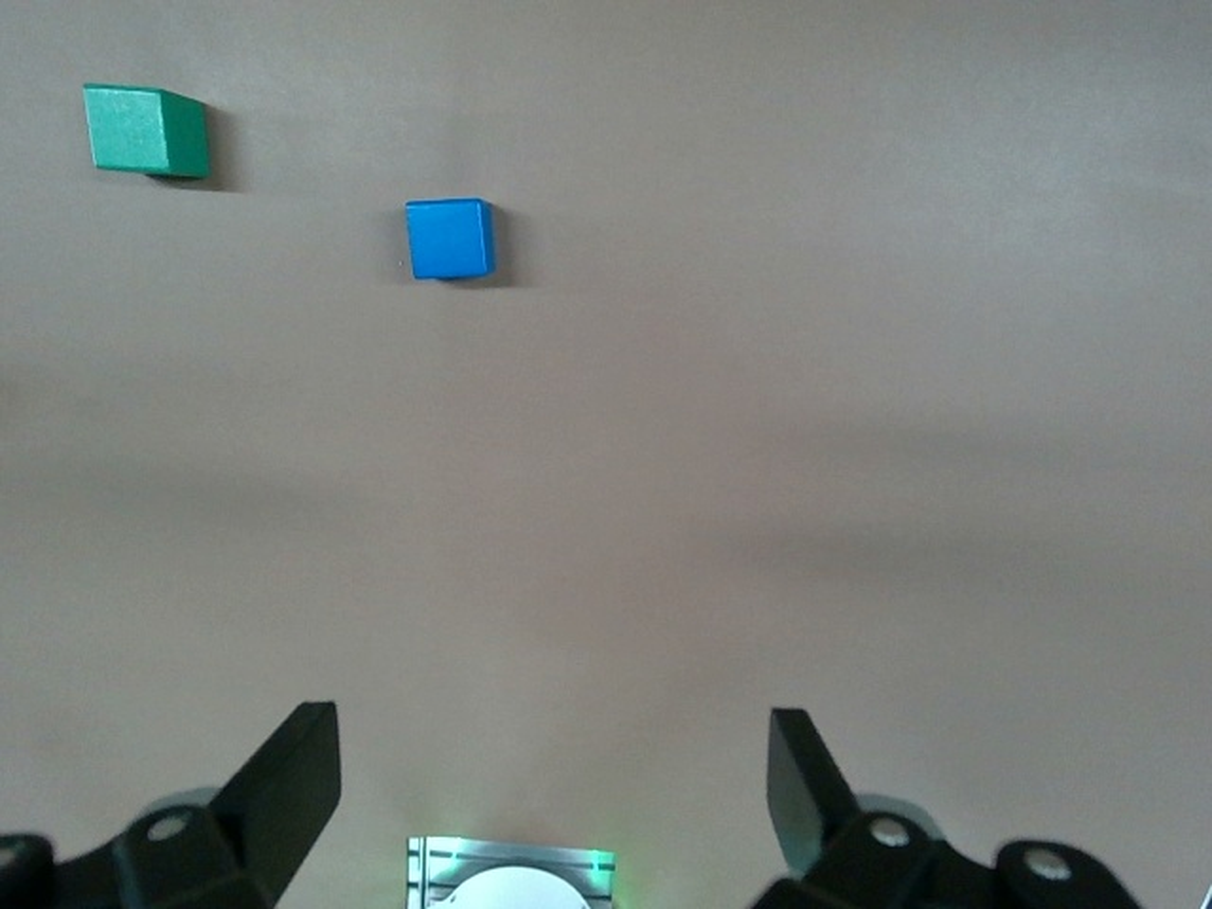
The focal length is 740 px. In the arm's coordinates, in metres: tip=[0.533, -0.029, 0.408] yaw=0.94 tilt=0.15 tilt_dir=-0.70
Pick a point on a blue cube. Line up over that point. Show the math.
Blue cube: at (447, 228)
Going straight down, the gripper lands at: (596, 393)
Error right in the image ≈ -0.095 m
Error up in the image ≈ 0.120 m
Image right, in the arm's axes = (cos(yaw), sin(yaw)) = (cos(0.94), sin(0.94)) = (0.590, 0.808)
Image up, in the arm's axes = (-sin(yaw), cos(yaw)) = (-0.808, 0.590)
Move = error right * image right + error up * image up = -0.095 * (0.590, 0.808) + 0.120 * (-0.808, 0.590) = (-0.153, -0.006) m
Target = tip + move = (0.533, -0.029) + (-0.153, -0.006) = (0.380, -0.035) m
Length of the move = sqrt((-0.153)^2 + (-0.006)^2) = 0.153 m
Lined up before the move (within 0.02 m)? 0.153 >= 0.02, so no
